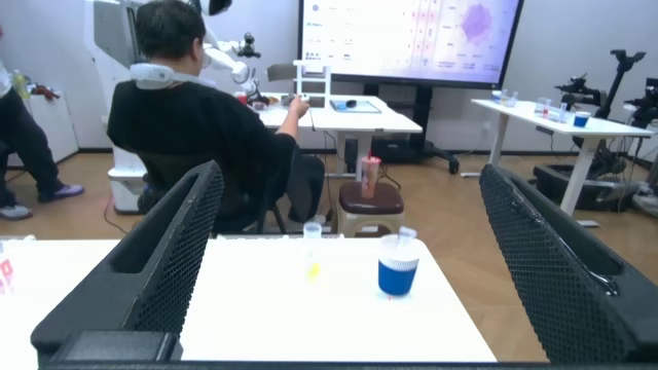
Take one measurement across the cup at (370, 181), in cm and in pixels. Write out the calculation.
Real size ≈ 18.8 cm
Edges: (370, 156), (370, 197)
Size in pixels = 197 − 156 = 41 px
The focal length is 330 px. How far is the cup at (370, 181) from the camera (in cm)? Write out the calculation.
Distance from the camera = focal length × real size / size in pixels = 330 × 18.8 / 41 = 151.3 cm
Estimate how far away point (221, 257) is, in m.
0.679
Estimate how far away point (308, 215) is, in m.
1.952
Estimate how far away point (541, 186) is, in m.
2.648
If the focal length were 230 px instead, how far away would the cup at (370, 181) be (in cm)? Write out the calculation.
Distance from the camera = focal length × real size / size in pixels = 230 × 18.8 / 41 = 105.5 cm
